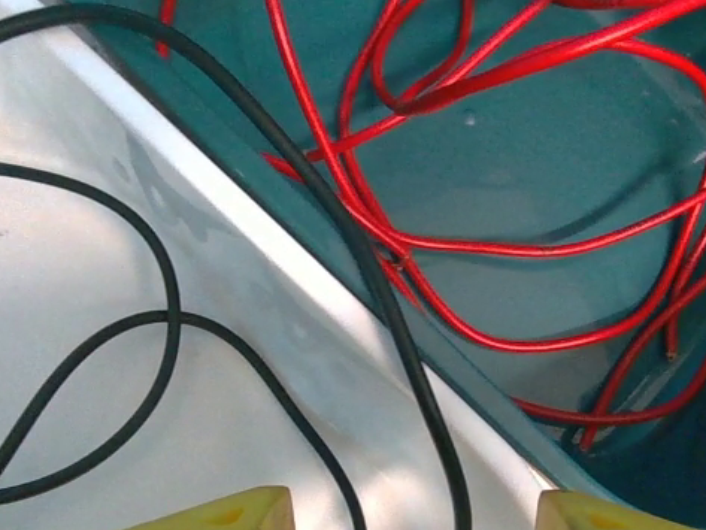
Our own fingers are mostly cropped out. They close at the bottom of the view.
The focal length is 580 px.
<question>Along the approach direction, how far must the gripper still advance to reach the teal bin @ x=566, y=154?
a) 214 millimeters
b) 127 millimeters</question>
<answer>b)</answer>
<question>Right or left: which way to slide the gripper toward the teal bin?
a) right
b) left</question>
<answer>a)</answer>
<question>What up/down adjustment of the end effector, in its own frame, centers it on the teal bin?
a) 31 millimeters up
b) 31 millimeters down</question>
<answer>a)</answer>
